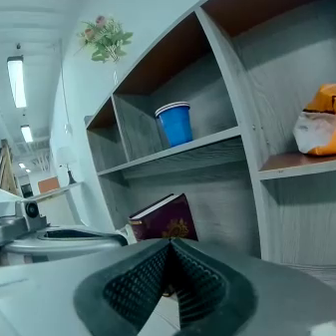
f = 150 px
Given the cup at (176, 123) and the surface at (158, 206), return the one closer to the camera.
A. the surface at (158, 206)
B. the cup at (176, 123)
B

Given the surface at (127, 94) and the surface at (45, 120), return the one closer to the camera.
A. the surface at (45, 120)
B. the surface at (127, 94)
B

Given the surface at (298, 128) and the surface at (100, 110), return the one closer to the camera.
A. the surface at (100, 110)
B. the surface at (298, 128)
B

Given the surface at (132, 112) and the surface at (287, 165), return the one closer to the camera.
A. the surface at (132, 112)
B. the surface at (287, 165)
B

